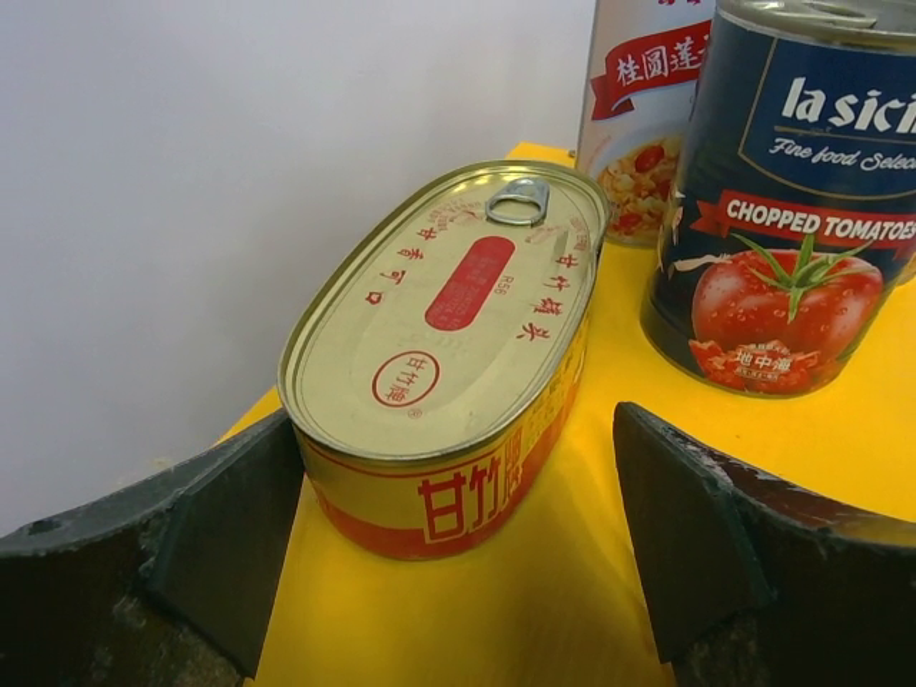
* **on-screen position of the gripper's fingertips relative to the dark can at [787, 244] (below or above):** below
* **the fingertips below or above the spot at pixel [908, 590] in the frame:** above
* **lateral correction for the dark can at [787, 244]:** right
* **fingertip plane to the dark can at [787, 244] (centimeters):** 3.3
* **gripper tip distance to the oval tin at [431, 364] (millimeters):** 21
